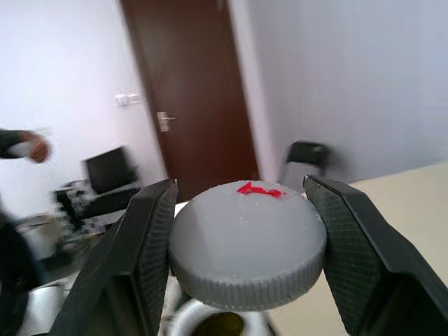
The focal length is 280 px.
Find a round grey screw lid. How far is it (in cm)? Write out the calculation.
Pixel: (246, 252)
Edge pixels: (169, 246), (325, 246)
Span in the image = 325 − 169 = 156 px
Actual span ≈ 4.4 cm
Depth = focal length × actual span ÷ span in the image = 280 × 4.4 ÷ 156 = 7.9 cm
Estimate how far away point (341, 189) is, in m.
0.081
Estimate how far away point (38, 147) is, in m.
0.858
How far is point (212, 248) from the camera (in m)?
0.078
